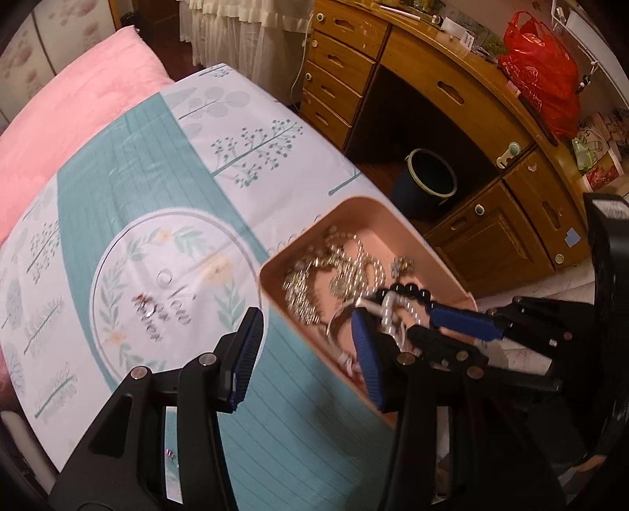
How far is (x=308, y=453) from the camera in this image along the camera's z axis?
166 mm

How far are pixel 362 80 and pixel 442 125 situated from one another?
419mm

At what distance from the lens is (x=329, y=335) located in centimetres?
19.0

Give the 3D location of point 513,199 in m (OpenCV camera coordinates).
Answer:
(0.574, -0.137, 0.487)

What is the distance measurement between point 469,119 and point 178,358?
76.5 centimetres

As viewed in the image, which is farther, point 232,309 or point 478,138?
point 478,138

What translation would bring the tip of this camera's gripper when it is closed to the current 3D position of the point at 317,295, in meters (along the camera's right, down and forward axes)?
(0.008, 0.008, 0.084)

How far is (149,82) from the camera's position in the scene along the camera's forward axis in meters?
0.47

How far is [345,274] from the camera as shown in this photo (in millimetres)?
215

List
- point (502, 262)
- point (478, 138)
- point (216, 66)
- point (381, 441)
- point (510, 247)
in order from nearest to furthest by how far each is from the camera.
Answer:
point (381, 441)
point (216, 66)
point (478, 138)
point (510, 247)
point (502, 262)

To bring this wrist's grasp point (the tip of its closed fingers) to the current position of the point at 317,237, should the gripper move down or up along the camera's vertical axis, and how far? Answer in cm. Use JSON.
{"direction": "up", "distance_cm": 4.5}

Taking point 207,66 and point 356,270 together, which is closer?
point 356,270

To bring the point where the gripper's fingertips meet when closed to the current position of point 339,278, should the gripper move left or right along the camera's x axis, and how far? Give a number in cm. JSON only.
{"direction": "right", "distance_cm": 2.8}

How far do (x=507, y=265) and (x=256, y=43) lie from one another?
52.40 inches

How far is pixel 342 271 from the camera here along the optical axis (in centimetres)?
21.7

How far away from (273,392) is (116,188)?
296 mm

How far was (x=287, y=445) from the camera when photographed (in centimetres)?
16.7

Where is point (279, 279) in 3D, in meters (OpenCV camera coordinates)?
(-0.024, 0.026, 0.200)

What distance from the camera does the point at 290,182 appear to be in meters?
0.26

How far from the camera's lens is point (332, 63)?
717 millimetres

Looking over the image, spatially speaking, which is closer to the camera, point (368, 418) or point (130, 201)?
point (368, 418)

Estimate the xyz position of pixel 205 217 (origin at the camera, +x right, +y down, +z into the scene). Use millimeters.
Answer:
(-106, -31, 231)

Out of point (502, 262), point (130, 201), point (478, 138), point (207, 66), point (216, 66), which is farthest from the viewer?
point (207, 66)

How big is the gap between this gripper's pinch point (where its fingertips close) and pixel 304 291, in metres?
0.07

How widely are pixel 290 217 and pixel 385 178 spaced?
1.01 m

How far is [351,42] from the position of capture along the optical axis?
58.6cm

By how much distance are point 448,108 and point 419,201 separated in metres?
0.45
